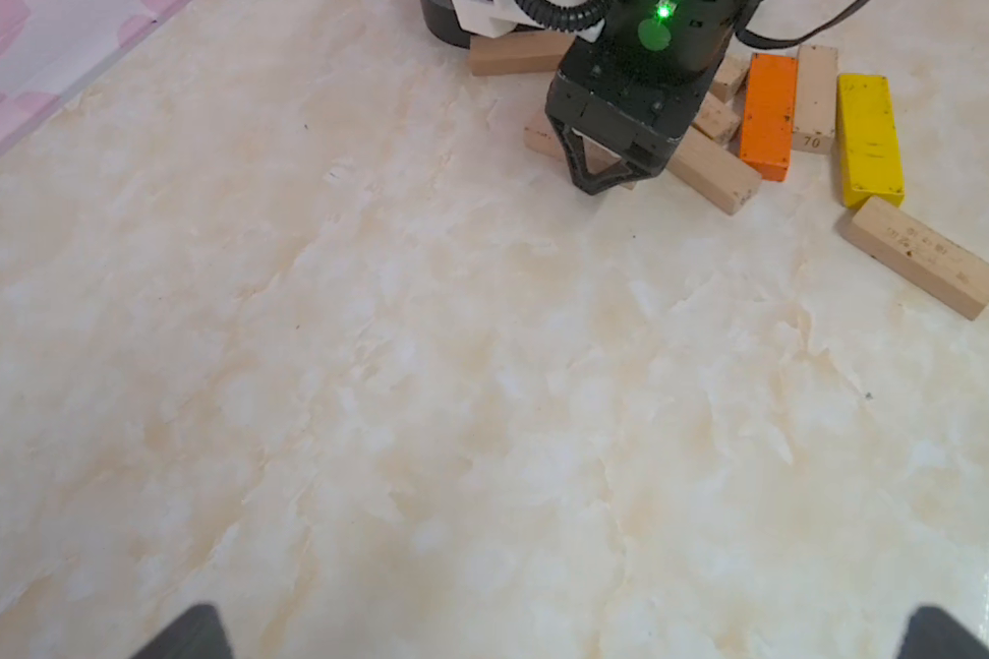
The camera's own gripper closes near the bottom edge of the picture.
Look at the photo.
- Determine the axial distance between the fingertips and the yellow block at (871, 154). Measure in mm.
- Roughly 313 mm ahead of the tips.
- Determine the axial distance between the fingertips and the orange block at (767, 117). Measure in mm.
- Roughly 341 mm ahead of the tips.
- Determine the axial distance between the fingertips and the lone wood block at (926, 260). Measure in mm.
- Roughly 253 mm ahead of the tips.
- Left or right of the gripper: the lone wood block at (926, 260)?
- Right, judging by the image.
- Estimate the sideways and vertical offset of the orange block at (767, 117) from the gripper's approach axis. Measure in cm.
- The alignment correction needed for the orange block at (767, 117) in the gripper frame is 12.4 cm right and 3.1 cm down.
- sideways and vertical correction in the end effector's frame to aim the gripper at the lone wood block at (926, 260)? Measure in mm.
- Go 189 mm right and 76 mm down.
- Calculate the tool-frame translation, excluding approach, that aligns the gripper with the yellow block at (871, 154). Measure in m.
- Move the gripper 0.178 m right and 0.043 m down.
